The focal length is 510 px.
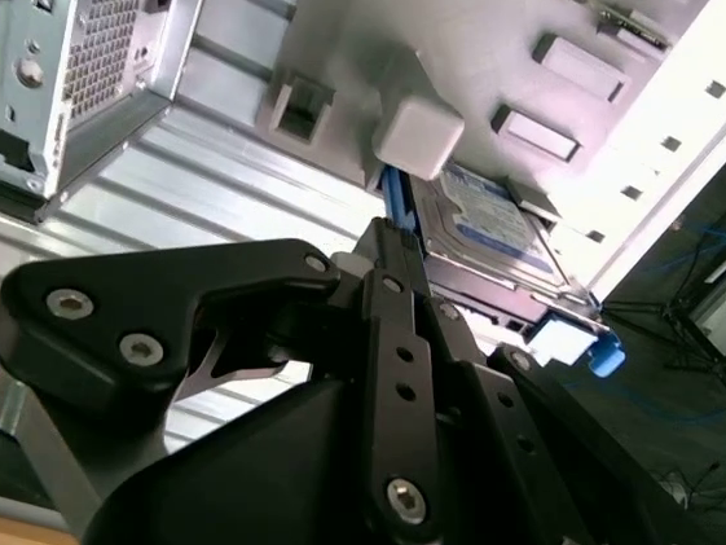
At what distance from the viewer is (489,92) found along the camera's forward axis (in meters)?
0.329

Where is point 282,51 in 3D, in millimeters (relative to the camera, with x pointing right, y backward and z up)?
(-50, -316, 137)

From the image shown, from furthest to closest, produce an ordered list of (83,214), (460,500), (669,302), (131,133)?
(669,302), (83,214), (131,133), (460,500)

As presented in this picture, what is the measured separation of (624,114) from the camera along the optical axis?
13.26 inches

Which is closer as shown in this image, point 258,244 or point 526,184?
point 258,244

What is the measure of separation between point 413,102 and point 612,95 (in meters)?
0.190

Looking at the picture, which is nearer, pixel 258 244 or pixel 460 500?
pixel 460 500

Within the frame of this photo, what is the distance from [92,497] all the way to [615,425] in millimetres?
1845

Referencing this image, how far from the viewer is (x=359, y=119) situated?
338 mm

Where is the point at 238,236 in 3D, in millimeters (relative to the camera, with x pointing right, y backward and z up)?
(-95, -388, 28)

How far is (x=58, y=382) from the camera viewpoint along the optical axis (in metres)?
0.069

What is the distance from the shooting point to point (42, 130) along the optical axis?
17.1 cm

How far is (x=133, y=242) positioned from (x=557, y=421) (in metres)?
0.361

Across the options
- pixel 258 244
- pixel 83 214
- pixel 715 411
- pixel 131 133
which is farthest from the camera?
pixel 715 411

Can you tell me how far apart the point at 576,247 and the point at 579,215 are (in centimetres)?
2.8

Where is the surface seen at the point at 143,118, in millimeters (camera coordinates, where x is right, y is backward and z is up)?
(-124, -286, 87)

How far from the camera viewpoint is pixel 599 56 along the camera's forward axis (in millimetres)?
316

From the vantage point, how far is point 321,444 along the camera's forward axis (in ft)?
0.249

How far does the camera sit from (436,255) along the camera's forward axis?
21.9 cm

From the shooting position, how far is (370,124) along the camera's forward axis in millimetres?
340

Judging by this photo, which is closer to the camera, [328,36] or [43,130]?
[43,130]

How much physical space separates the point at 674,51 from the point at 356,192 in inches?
8.66

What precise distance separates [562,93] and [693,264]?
4.151 feet
